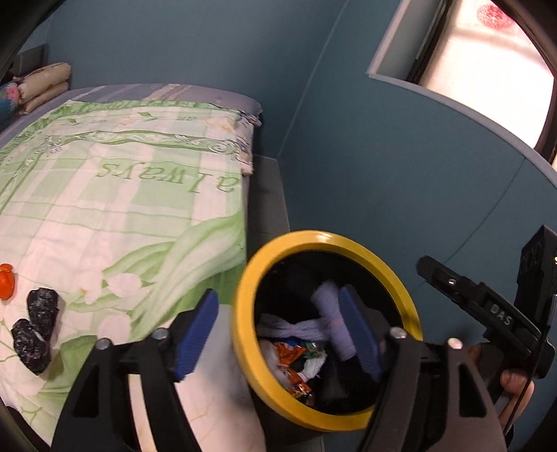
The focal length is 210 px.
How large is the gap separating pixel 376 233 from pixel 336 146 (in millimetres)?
450

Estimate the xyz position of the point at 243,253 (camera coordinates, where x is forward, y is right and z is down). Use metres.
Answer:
(0.352, -0.058, 0.029)

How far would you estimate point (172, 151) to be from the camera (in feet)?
1.495

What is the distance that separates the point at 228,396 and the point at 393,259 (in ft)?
1.455

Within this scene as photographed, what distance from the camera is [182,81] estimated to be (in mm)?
1134

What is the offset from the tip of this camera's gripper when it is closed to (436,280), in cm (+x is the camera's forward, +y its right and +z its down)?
(1.0, 13.2, 0.2)

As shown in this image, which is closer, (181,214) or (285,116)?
(181,214)

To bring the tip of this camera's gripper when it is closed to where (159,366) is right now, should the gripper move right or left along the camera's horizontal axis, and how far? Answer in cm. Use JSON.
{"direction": "left", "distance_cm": 4.2}

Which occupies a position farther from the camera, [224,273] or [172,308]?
[224,273]

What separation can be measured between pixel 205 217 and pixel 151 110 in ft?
1.905

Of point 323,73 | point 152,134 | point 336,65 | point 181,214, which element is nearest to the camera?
point 181,214

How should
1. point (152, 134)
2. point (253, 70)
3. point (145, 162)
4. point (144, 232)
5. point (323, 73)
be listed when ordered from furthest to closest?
point (253, 70)
point (323, 73)
point (152, 134)
point (145, 162)
point (144, 232)

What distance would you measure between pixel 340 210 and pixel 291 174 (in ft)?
2.188

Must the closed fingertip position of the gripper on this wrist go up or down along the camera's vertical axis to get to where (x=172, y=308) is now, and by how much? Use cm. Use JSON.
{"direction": "down", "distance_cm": 5.4}

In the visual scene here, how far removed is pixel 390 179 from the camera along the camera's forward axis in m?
0.499

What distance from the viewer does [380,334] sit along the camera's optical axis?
0.077 meters

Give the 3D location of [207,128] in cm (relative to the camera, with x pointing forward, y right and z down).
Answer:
(59.8, -22.6, -34.6)

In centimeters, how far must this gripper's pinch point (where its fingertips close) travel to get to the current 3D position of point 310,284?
21.1

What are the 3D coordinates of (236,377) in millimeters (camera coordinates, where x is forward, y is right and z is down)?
(205, -49, 163)

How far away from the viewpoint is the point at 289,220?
1197mm

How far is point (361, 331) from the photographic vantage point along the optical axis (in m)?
0.086

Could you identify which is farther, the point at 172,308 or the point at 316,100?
the point at 316,100

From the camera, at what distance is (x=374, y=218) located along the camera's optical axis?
1.804ft

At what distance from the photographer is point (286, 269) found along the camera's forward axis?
0.298 meters

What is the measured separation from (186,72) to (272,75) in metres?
0.626

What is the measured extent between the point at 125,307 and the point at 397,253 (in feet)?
1.737

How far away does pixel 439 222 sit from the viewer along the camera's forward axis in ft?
1.116
